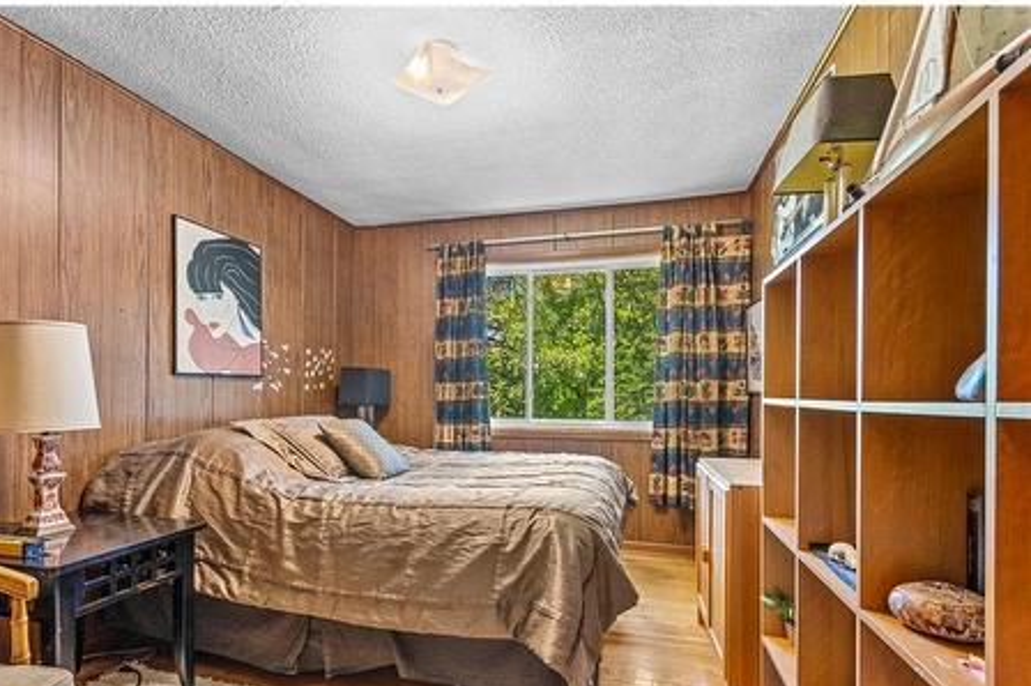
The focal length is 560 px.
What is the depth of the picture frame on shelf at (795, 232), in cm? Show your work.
Edge pixels: (782, 194), (782, 261)
True size ~ 32.4 cm
Size in the image = 261 - 194 = 67 px
Distance from the camera = focal length * true size / size in the image = 560 * 32.4 / 67 = 270.8 cm
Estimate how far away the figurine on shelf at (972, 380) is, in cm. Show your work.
Edge pixels: (982, 353), (977, 401)
True size ~ 6.5 cm
Size in the image = sqrt((982 - 977)**2 + (401 - 353)**2) = 48 px
Distance from the camera = focal length * true size / size in the image = 560 * 6.5 / 48 = 75.8 cm
